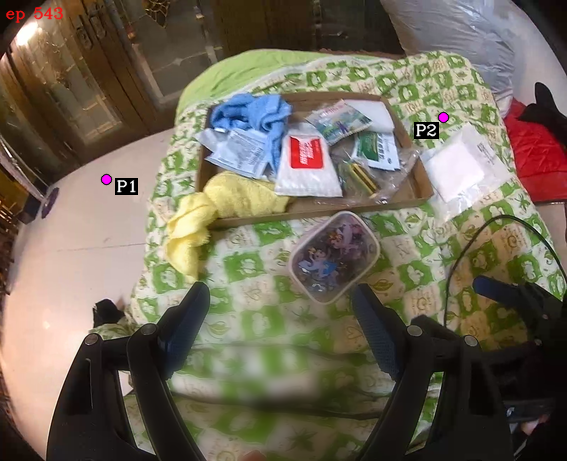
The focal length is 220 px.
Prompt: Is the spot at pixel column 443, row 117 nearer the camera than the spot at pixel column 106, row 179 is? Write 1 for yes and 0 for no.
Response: 1

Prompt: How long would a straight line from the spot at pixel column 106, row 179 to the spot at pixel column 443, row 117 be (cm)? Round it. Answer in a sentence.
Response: The segment joining the spot at pixel column 106, row 179 and the spot at pixel column 443, row 117 has a length of 159 centimetres.

